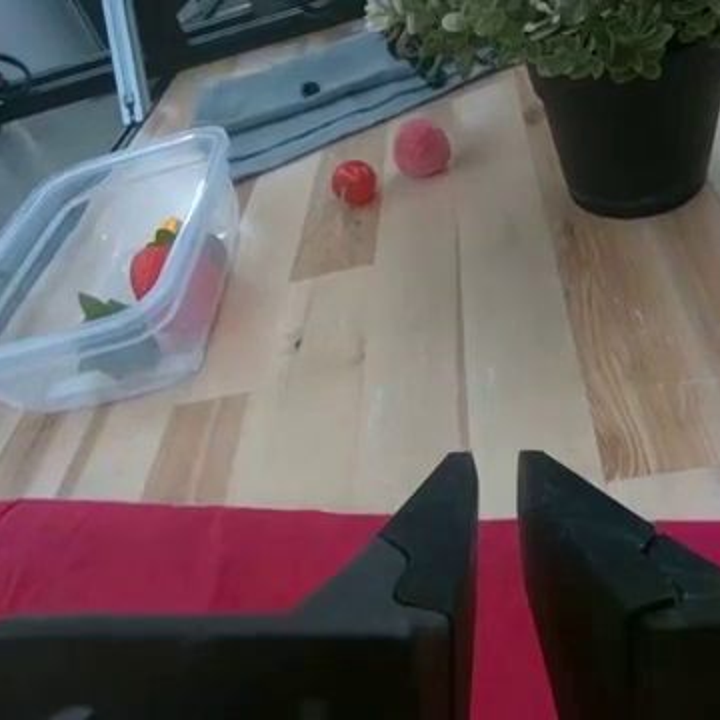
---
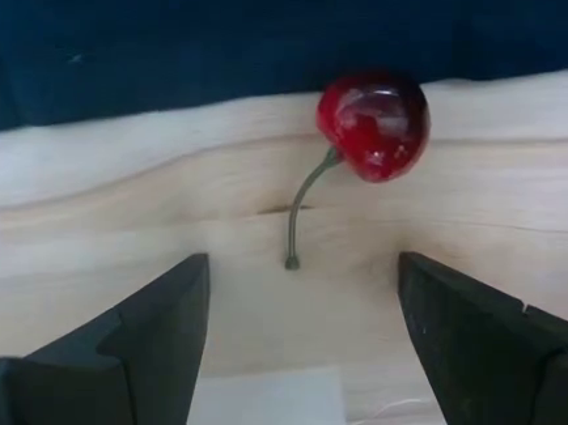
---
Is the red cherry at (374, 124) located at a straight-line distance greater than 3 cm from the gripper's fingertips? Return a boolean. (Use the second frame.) True
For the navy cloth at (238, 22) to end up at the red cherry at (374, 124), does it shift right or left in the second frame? Right
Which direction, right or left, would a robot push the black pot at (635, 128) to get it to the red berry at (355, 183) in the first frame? Left
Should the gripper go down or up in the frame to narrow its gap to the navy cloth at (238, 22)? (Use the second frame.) Up
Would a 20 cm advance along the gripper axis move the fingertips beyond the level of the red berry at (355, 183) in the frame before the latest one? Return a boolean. False
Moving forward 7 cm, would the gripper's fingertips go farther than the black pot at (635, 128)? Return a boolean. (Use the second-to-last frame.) False
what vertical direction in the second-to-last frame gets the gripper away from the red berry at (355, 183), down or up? Down
